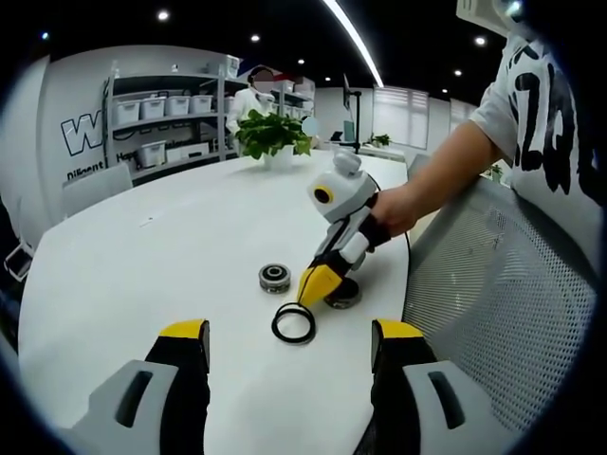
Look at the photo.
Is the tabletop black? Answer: No, the tabletop is white.
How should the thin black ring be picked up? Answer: Pinch its rim gently
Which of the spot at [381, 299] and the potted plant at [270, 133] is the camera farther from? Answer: the potted plant at [270, 133]
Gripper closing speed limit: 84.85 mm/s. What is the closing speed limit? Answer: The closing speed limit is 84.85 mm/s.
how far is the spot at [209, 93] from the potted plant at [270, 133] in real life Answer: around 95.7 inches
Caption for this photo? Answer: Hand-held gripper reaching for a black ring
